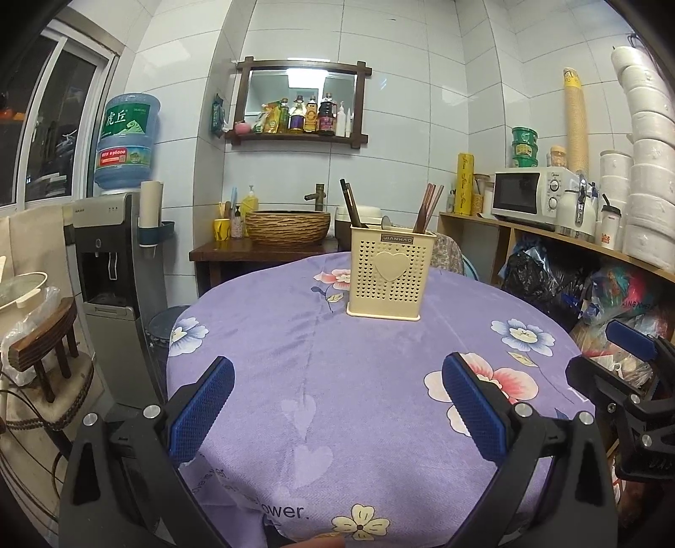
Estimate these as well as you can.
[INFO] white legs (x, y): No white legs visible
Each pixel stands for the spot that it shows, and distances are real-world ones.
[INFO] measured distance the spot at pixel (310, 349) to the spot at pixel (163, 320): 0.839 m
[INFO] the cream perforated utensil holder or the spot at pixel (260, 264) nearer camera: The cream perforated utensil holder
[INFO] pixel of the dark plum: No dark plum visible
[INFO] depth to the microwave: 0.827 m
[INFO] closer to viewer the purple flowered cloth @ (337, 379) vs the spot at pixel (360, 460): The spot at pixel (360, 460)
